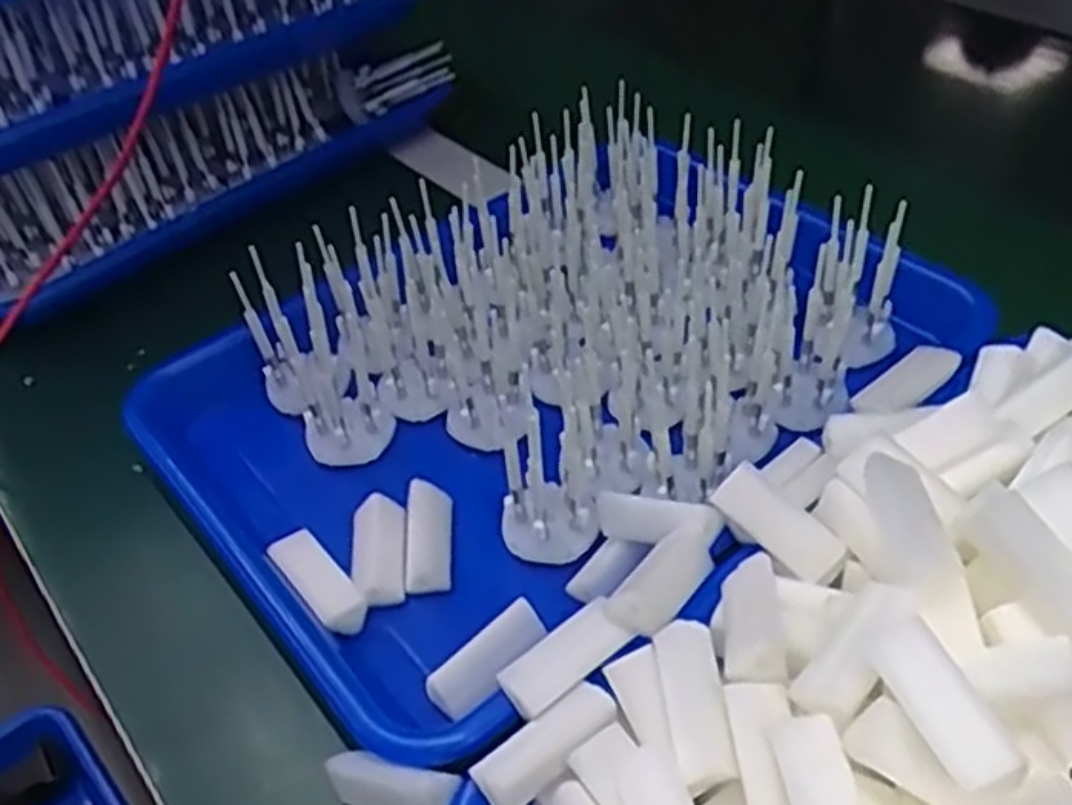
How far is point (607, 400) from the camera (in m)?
0.401
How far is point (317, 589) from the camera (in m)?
0.367
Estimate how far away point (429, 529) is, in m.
0.386
